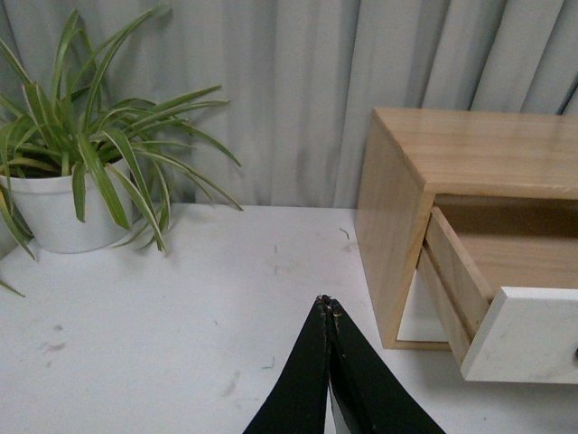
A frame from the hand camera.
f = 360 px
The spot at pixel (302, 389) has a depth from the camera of 6.6 centimetres.
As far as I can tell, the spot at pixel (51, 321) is 42.2 centimetres from the camera.
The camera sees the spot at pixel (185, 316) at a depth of 43.8 centimetres.
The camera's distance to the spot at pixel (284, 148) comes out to 61.7 centimetres.
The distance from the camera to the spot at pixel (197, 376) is 36.7 centimetres.
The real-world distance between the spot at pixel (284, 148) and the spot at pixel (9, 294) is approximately 44.2 centimetres.
